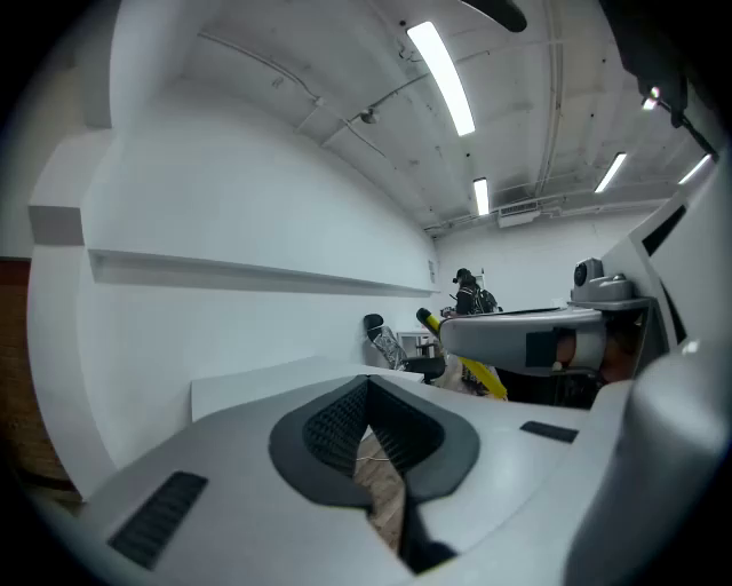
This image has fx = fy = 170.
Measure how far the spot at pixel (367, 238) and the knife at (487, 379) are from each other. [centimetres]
207 cm

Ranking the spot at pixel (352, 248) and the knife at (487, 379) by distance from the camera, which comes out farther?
the spot at pixel (352, 248)

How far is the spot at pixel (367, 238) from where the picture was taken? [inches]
81 in

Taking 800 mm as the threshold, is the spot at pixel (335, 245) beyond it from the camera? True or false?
true

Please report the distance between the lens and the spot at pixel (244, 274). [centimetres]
107 cm

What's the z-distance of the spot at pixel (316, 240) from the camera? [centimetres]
143 cm

